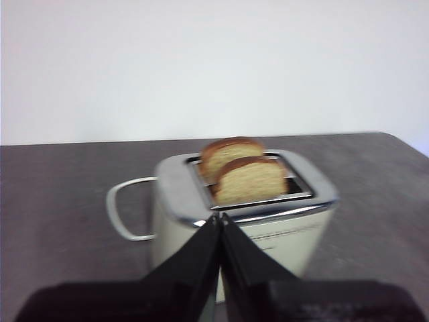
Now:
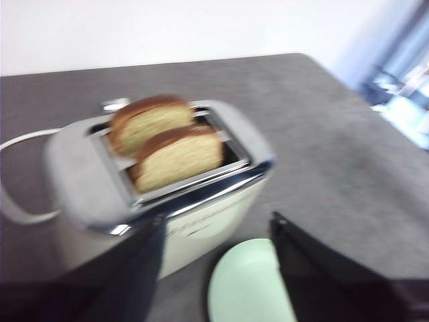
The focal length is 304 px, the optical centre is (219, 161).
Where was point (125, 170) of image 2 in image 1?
[208, 186]
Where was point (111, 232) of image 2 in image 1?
[194, 223]
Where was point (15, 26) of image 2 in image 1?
[144, 105]
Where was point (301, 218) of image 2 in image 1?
[379, 278]
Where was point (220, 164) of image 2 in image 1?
[285, 193]
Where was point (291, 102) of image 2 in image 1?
[370, 172]
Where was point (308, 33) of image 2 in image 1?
[389, 114]
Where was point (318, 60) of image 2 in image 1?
[404, 140]
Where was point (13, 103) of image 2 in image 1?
[133, 158]
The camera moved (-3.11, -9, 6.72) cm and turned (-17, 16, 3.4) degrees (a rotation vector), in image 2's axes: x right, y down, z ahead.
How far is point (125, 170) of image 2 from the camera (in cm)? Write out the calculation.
Match in image 1: (208, 186)
Lens distortion: small
With the camera's turn undone = (208, 186) rotated by (17, -16, -3.4) degrees = (117, 96)
Disparity in y = 96 - 170 = -74 px
Pixels from centre = 96 - 161 = -65 px
Depth = (focal length * move down - pixels from centre * move ahead) / disparity = (304 * (-9) - (-65) * 6.72) / (-74) = (-2736 - (-436.8)) / (-74) = -2299.2 / (-74) = 31.1 cm
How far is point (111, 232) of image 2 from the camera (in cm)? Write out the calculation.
Match in image 1: (194, 223)
Lens distortion: small
With the camera's turn undone = (194, 223) rotated by (17, -16, -3.4) degrees = (106, 136)
Disparity in y = 136 - 232 = -96 px
Pixels from centre = 136 - 161 = -25 px
Depth = (focal length * move down - pixels from centre * move ahead) / disparity = (304 * (-9) - (-25) * 6.72) / (-96) = (-2736 - (-168)) / (-96) = -2568 / (-96) = 26.8 cm
